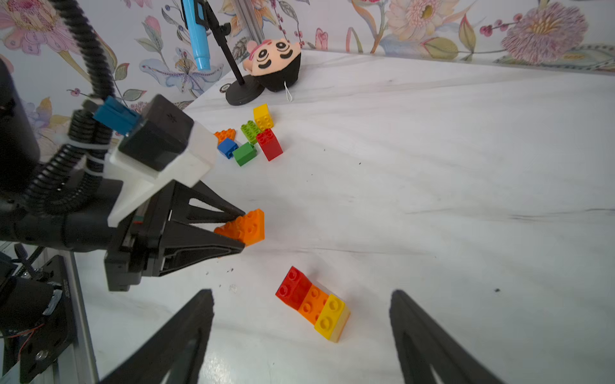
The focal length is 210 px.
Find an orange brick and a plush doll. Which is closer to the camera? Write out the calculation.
Orange brick: at (315, 300), depth ≈ 20.8 cm
Plush doll: at (272, 63), depth ≈ 46.6 cm
Comparison: 20.8 < 46.6
Closer: orange brick
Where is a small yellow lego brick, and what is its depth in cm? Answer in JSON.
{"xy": [334, 316], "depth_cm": 19.3}
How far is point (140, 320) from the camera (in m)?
0.296
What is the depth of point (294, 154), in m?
0.392
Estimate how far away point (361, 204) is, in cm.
29.7
